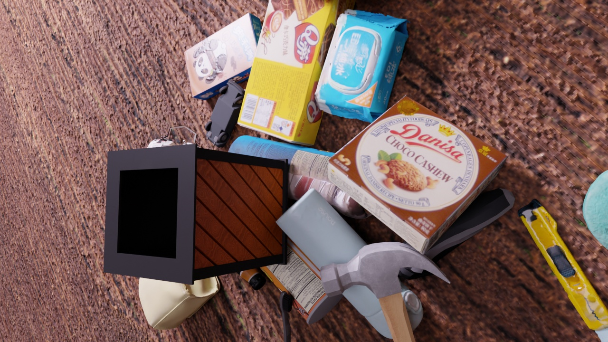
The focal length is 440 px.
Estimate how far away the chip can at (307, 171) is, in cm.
61.5
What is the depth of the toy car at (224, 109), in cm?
71.7
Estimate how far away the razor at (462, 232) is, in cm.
51.5
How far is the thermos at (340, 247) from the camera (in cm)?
54.1
